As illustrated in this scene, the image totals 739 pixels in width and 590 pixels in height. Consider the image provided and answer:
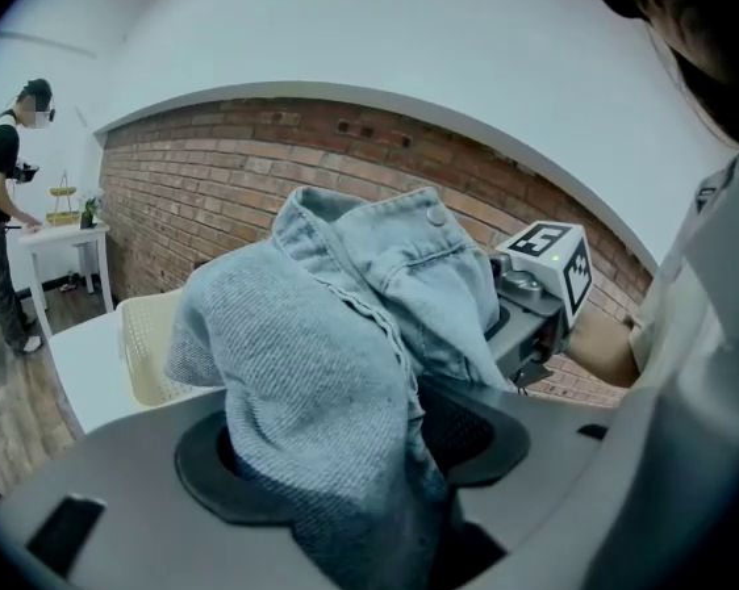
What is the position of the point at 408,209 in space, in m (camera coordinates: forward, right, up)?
(0.094, 0.020, 0.043)

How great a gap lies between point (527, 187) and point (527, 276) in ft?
1.800

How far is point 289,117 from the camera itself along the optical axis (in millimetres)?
483

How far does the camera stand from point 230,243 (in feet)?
2.099

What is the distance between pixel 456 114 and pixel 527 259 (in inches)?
16.53

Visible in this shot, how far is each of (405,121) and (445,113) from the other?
15.7 cm

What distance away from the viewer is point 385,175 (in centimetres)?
51.5

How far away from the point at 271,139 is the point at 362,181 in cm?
36.1

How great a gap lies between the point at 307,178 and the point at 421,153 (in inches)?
13.82

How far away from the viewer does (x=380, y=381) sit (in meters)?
0.065

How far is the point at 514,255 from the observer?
0.165 meters

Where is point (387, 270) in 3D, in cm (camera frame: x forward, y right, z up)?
(8.6, 0.8, 1.1)

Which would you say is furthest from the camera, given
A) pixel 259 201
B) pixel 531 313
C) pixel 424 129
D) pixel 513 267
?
pixel 259 201

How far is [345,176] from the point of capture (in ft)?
1.738

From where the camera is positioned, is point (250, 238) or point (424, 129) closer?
point (424, 129)

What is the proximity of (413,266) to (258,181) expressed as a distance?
72.3 cm

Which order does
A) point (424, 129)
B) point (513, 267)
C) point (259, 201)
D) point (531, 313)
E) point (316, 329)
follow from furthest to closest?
point (259, 201)
point (424, 129)
point (513, 267)
point (531, 313)
point (316, 329)

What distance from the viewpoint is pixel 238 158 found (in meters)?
0.542

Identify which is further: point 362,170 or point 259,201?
point 259,201

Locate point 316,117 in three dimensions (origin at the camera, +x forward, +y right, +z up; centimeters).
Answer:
(47.8, -16.0, 55.7)

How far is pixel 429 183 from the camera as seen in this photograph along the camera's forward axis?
50.6 centimetres

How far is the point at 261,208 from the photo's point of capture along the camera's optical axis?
23.13 inches
